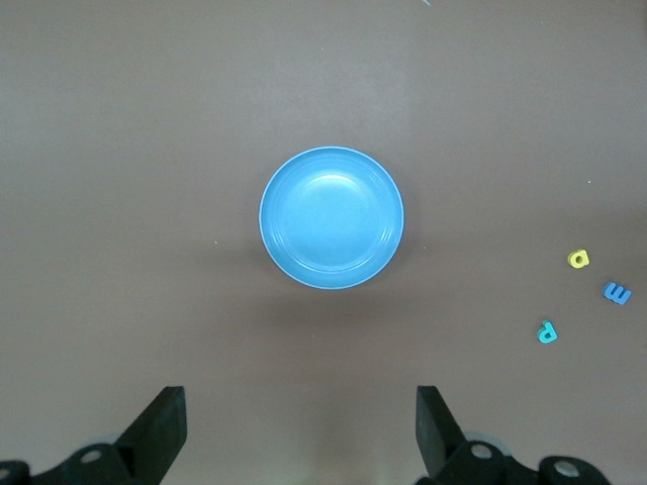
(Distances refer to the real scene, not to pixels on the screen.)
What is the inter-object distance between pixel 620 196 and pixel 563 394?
316 mm

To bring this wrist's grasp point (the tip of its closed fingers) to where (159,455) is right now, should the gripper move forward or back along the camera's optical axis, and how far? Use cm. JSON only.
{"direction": "back", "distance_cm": 3.5}

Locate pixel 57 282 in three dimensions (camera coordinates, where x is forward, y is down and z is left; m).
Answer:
(0.582, 0.053, 0.404)

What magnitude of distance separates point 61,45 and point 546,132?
2.178 ft

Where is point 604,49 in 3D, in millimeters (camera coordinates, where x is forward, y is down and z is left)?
(513, -261, -366)

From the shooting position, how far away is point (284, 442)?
63.6 cm

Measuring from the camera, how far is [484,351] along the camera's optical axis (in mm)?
602

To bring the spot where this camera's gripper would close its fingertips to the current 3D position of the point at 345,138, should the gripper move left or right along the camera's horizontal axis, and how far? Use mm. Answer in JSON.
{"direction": "right", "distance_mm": 36}

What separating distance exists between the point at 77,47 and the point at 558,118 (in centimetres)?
65.4

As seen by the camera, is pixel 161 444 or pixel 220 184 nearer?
pixel 161 444

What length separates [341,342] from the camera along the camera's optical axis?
59.9cm

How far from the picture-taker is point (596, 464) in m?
0.641

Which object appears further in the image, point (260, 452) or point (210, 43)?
point (260, 452)

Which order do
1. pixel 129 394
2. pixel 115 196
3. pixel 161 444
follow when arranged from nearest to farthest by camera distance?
1. pixel 161 444
2. pixel 115 196
3. pixel 129 394

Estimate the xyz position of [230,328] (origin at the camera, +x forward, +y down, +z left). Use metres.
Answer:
(0.595, 0.125, 0.145)

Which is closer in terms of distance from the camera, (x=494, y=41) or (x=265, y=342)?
(x=494, y=41)

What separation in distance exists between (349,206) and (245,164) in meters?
0.157

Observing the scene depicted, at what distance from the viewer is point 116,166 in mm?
547

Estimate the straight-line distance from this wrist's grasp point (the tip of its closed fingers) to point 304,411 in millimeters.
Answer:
502

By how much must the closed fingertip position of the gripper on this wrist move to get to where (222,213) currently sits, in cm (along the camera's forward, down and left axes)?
(39.5, -11.0, 13.8)

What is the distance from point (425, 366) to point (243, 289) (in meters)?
0.304

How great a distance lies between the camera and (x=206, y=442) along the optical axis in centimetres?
63.7

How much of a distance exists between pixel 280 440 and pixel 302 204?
38.6cm

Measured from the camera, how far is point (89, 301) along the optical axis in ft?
1.927

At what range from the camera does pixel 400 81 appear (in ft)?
1.714

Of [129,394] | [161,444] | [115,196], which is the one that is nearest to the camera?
[161,444]

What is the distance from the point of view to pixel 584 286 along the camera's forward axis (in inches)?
22.84
